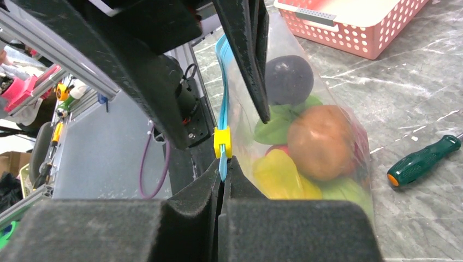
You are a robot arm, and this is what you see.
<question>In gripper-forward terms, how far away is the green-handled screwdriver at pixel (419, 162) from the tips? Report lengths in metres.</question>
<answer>Around 0.066 m forward.</answer>
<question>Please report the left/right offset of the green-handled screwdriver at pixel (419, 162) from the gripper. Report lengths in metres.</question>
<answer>I'd say 0.219 m right.</answer>
